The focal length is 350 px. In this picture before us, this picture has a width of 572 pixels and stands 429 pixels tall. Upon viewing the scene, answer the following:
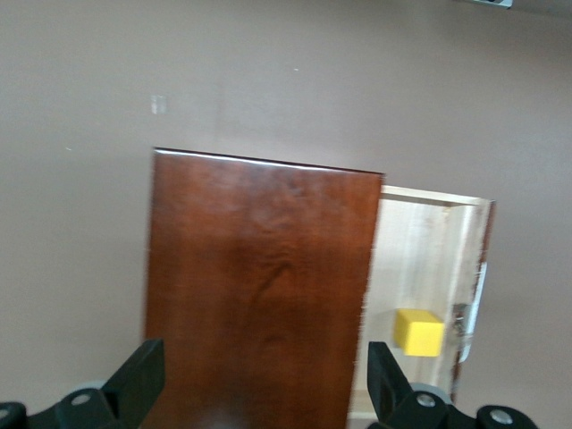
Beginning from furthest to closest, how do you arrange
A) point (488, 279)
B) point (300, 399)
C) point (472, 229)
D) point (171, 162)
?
point (488, 279)
point (472, 229)
point (300, 399)
point (171, 162)

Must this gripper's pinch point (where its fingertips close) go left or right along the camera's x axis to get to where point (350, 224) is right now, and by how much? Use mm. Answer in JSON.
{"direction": "right", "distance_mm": 81}

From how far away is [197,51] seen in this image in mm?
555

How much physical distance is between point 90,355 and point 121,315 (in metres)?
0.092

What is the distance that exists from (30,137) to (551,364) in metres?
1.033

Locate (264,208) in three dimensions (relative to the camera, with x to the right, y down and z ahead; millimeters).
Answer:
(-28, -11, 387)

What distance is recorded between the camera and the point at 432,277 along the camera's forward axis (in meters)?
0.515

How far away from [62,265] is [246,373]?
1.279ft

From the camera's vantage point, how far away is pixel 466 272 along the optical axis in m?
0.468

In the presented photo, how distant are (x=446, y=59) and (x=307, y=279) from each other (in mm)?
460

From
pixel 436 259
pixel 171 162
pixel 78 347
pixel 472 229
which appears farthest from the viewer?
pixel 78 347

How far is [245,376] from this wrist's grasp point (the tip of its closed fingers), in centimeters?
28.4

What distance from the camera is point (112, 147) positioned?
56.5cm

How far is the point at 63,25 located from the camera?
534 millimetres

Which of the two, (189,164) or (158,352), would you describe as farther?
(189,164)

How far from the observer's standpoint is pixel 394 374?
0.391 ft

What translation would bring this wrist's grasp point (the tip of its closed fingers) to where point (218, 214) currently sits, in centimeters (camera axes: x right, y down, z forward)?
(-6.8, -6.7, 22.0)

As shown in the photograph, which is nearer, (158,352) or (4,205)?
(158,352)

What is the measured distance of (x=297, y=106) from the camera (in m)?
0.578

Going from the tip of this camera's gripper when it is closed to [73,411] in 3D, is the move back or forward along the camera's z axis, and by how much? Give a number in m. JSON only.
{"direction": "back", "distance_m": 0.064}

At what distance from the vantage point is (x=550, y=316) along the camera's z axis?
26.20 inches

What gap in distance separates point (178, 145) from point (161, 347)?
0.474 metres

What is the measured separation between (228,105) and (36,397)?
24.11 inches

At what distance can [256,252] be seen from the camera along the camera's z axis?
0.394 m

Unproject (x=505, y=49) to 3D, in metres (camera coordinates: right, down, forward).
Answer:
(0.373, -0.291, 0.591)

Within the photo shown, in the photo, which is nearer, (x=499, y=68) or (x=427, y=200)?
(x=427, y=200)

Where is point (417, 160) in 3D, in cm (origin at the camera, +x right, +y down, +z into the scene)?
(22.7, -10.2, 60.7)
